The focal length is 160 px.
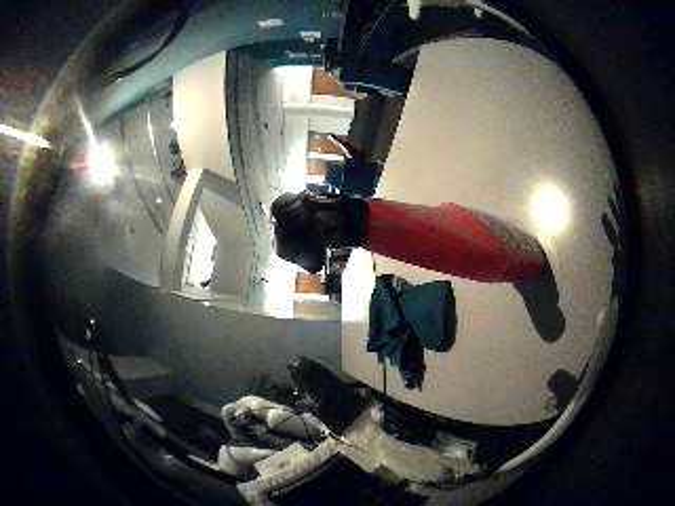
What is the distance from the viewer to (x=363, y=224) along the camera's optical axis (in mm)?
85

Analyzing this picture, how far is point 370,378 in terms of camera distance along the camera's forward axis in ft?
1.75

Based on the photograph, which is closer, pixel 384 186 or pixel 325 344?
pixel 384 186

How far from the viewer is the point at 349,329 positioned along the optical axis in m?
1.01

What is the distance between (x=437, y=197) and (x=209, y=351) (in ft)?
10.22

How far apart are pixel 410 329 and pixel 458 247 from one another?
312 millimetres

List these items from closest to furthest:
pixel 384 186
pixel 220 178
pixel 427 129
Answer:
pixel 427 129, pixel 384 186, pixel 220 178

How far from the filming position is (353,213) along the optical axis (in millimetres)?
85

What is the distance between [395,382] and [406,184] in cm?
60.7

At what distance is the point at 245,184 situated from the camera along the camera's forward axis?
346.3 centimetres

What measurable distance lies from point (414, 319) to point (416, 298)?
47 mm

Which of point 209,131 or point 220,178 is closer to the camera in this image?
point 209,131

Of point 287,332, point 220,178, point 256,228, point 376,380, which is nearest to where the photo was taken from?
point 376,380

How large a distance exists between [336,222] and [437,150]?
38.7 cm

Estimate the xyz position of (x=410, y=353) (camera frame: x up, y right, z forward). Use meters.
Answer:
(-0.237, 0.168, 0.302)

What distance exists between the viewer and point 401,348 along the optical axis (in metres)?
0.29

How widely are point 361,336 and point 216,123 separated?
13.234ft

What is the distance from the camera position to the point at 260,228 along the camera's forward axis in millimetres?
4482

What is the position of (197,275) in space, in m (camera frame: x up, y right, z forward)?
(-0.847, -4.447, 4.047)

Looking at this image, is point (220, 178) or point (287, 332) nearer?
point (287, 332)

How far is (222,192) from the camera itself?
3.19 metres

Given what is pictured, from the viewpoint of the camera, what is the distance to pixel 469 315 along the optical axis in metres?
0.20

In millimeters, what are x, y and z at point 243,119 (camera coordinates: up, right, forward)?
(2950, -2103, 2636)
